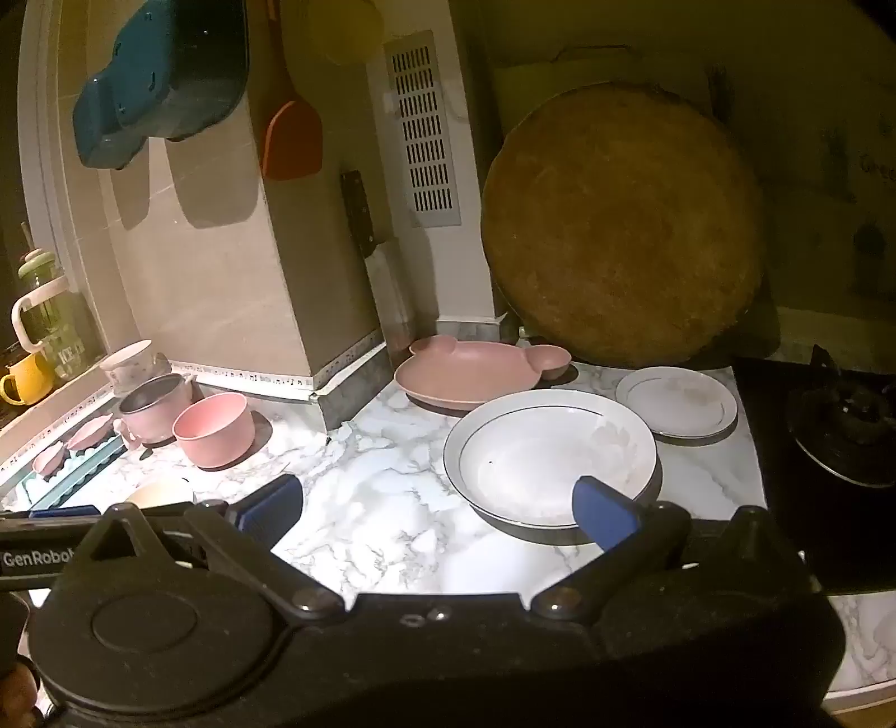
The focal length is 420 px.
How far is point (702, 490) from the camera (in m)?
0.326
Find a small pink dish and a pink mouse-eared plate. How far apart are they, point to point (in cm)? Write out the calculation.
Small pink dish: at (91, 433), depth ≈ 50.7 cm
Pink mouse-eared plate: at (449, 372), depth ≈ 59.5 cm
Difference across the image ≈ 59.5 cm
Depth difference = 59.5 − 50.7 = 8.8 cm
Total distance = √(difference across the image² + depth difference²) = √(59.5² + 8.8²) = 60.1 cm
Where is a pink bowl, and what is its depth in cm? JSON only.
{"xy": [228, 435], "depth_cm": 45.6}
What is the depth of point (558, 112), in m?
0.402
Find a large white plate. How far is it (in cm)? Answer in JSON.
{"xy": [518, 456], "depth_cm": 41.6}
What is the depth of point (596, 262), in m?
0.485
